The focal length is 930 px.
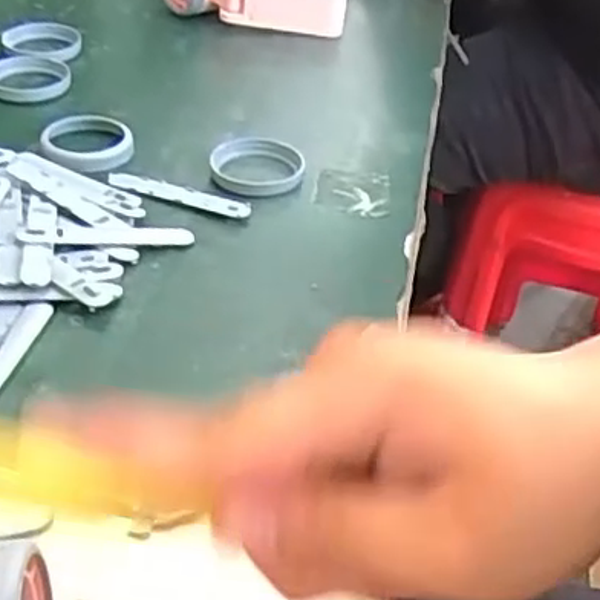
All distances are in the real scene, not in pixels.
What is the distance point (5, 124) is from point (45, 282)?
0.210 m

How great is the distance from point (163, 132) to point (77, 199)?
0.109m

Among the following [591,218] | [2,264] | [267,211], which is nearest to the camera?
[2,264]

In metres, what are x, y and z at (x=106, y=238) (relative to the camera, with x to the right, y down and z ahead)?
(-0.107, -0.035, 0.516)

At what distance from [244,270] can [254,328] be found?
5.4 centimetres

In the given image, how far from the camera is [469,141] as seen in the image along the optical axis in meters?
0.993

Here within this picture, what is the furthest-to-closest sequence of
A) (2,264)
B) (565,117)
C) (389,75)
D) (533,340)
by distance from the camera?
(533,340) → (565,117) → (389,75) → (2,264)

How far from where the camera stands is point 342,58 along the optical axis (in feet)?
2.440

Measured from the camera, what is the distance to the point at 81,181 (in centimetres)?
56.5

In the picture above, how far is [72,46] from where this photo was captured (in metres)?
0.732

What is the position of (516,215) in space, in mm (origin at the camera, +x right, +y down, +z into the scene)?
(268, -106, 1137)

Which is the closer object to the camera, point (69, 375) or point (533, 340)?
point (69, 375)

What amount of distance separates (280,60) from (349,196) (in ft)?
0.681

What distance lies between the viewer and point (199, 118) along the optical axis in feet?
2.138

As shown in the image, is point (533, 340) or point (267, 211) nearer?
point (267, 211)

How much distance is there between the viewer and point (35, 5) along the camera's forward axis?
2.640ft

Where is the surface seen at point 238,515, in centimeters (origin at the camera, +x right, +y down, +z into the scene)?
(-1.6, 5.5, 23.9)

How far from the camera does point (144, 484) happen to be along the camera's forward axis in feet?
0.765

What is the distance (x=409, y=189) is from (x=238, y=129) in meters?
0.132

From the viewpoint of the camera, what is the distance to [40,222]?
1.698 feet

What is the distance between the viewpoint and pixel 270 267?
51.6 centimetres

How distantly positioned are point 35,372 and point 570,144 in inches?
28.88

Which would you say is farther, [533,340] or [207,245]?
[533,340]
